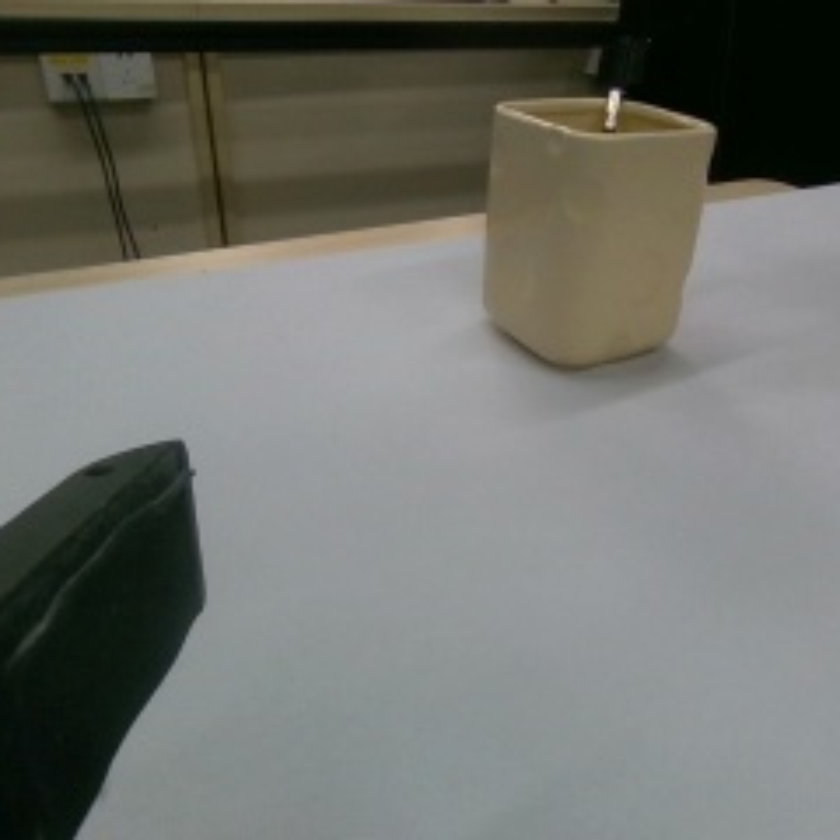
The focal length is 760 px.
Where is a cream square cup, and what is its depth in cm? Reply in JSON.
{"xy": [593, 190], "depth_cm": 31.0}
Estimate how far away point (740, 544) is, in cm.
26.3
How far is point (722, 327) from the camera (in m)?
0.416
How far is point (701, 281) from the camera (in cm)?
47.1
